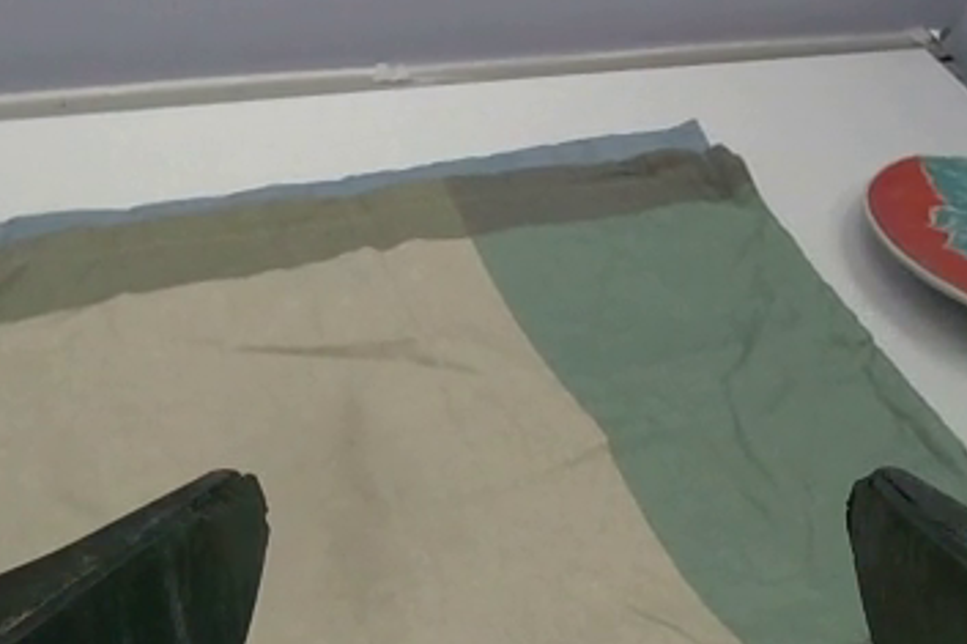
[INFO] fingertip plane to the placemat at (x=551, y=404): 0.251 m
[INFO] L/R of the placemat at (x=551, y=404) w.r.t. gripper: left
